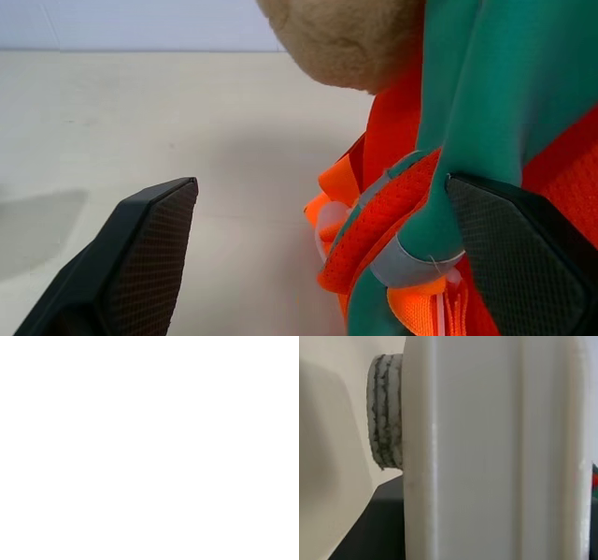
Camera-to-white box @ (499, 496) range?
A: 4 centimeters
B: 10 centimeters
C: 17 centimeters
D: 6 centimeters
D
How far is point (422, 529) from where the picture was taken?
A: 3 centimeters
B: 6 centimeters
B
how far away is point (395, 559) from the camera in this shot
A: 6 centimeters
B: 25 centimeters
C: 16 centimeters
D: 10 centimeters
A
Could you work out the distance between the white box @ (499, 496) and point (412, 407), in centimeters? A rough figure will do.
2 centimeters
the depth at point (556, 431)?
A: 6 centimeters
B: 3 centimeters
A
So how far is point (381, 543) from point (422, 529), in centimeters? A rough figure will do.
1 centimeter
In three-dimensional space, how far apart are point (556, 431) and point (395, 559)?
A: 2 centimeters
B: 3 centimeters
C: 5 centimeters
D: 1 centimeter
B
